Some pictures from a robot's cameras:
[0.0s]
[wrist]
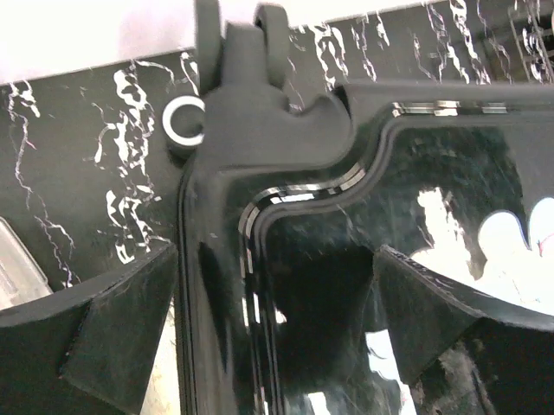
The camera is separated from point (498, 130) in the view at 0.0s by 0.173 m.
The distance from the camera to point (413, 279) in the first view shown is 0.106 m.
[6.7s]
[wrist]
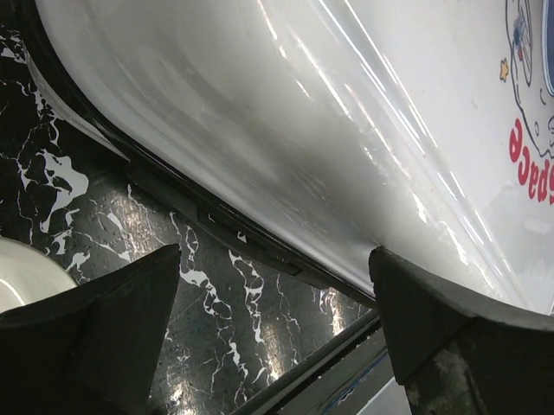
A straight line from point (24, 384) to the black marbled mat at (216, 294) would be 0.288 m long.
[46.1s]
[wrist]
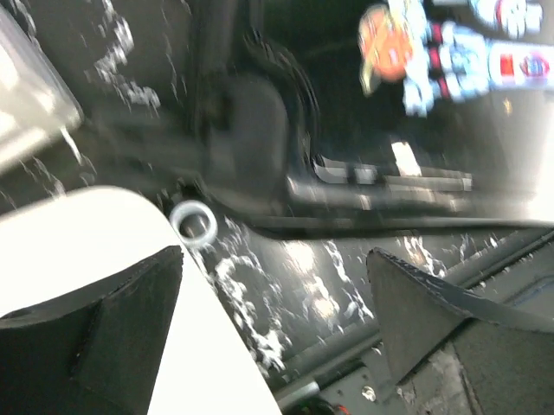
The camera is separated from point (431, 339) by 0.087 m.
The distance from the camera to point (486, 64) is 0.224 m.
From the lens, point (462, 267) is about 0.498 m away.
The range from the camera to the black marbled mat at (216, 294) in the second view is 0.344 m.
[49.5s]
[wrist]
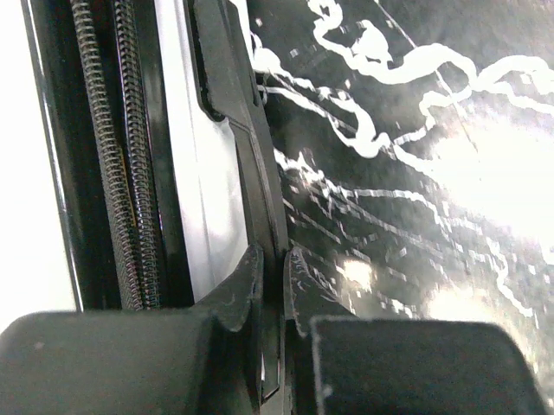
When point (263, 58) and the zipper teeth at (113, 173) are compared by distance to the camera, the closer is the zipper teeth at (113, 173).
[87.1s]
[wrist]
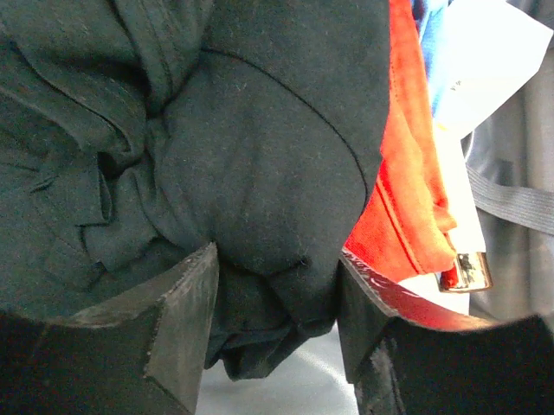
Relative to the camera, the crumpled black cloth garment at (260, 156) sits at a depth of 0.120 m.
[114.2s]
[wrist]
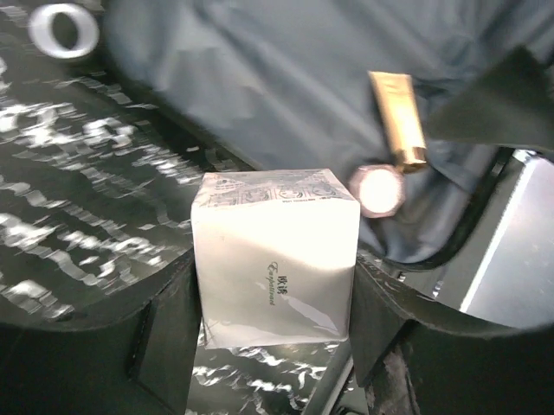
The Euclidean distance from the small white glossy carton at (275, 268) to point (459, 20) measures 0.504 m.
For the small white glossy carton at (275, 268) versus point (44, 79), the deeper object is point (44, 79).
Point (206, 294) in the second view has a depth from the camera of 0.336 m.
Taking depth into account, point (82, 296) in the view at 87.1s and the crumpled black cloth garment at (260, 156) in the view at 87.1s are 0.142 m apart.
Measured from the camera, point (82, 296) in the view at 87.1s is 0.189 m away.
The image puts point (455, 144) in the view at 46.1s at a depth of 0.218 m.
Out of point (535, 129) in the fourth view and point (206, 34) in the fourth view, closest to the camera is point (206, 34) in the fourth view.
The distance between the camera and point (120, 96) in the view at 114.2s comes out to 0.363 m.
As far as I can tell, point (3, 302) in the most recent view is 0.343 m from the camera.
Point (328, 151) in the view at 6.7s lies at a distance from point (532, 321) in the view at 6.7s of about 0.063 m.
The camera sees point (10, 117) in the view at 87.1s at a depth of 0.191 m.
